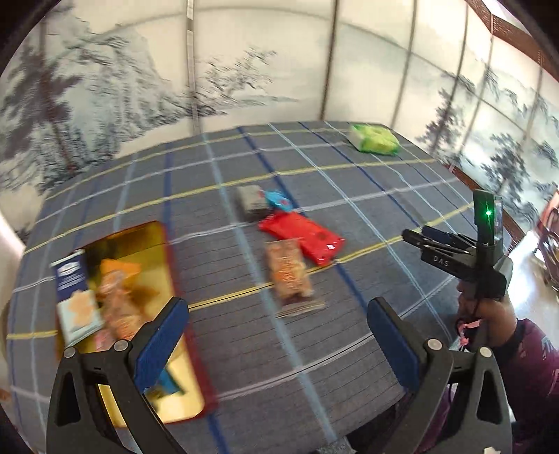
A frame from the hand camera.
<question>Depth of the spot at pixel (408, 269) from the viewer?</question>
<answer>Relative to the camera, the spot at pixel (408, 269) sits at a depth of 283 mm.</answer>
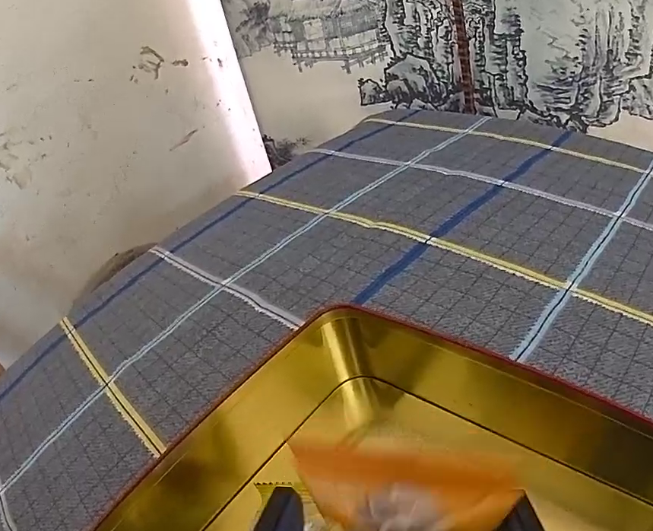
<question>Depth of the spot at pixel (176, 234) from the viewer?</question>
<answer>Relative to the camera, the spot at pixel (176, 234) sits at a depth of 443 mm.</answer>
